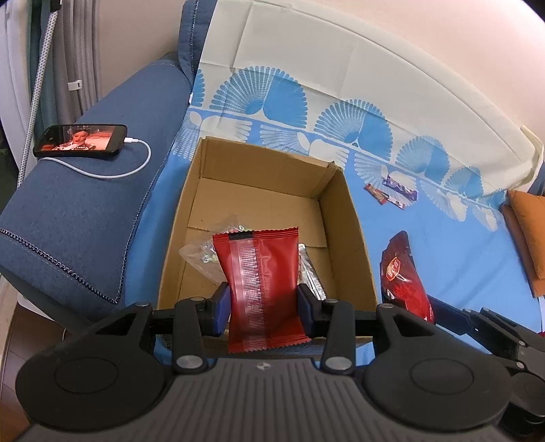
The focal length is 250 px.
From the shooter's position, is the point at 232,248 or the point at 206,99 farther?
the point at 206,99

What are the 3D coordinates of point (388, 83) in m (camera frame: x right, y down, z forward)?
(0.369, -0.434, 0.610)

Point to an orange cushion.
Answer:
(528,231)

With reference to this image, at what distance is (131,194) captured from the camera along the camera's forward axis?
357mm

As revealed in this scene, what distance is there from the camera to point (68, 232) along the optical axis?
24.1 cm

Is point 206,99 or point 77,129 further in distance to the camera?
point 206,99

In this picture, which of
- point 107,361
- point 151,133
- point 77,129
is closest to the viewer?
point 107,361

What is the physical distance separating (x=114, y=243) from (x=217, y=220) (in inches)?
7.47

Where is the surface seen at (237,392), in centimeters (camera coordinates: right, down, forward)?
(-0.7, 3.8, 4.9)

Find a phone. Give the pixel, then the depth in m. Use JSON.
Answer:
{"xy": [80, 140], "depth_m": 0.297}

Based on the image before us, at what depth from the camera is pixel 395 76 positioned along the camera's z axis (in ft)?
1.951

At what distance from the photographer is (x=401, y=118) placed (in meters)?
0.672

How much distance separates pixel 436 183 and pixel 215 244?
95.0 cm

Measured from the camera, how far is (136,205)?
15.13 inches

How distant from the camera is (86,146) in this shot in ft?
0.969

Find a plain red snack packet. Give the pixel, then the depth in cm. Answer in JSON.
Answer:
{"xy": [261, 282], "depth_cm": 14.8}

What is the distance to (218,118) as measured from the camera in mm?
618

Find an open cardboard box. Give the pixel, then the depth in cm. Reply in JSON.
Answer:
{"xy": [344, 218], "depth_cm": 44.3}

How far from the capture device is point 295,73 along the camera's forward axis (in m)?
0.598

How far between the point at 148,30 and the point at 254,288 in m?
0.980
